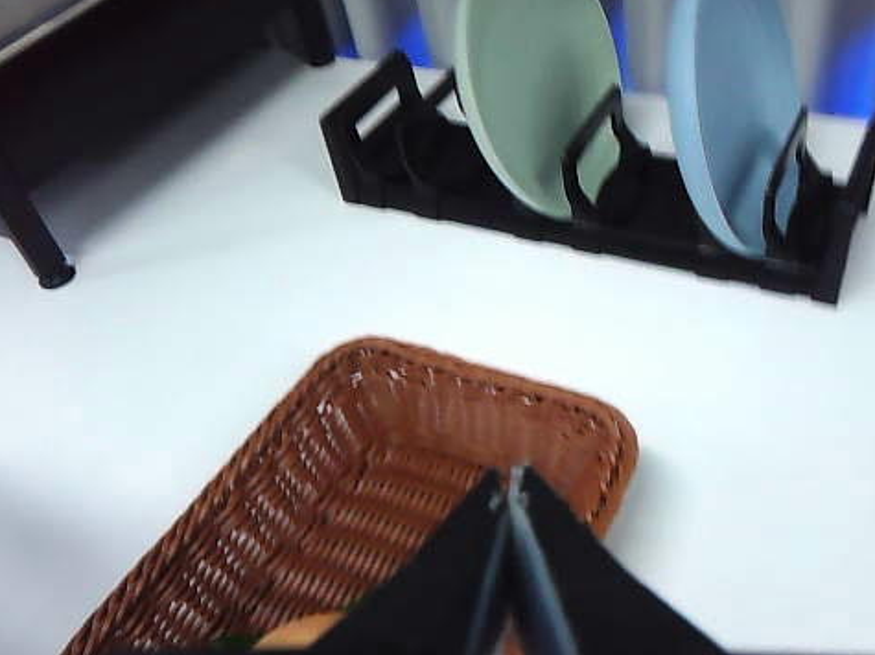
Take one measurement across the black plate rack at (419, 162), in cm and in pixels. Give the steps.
Actual span: about 12.4 cm
Edges: (577, 247), (610, 91)
Apparent span = sqrt((610 - 577)^2 + (247 - 91)^2) = 159 px
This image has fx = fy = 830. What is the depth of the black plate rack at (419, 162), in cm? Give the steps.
Depth = focal length * actual span / apparent span = 830 * 12.4 / 159 = 64.7 cm
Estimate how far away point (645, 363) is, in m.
0.545
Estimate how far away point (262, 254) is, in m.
0.682
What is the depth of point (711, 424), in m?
0.503
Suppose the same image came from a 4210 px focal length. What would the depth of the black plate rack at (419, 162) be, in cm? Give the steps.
Depth = focal length * actual span / apparent span = 4210 * 12.4 / 159 = 328.3 cm
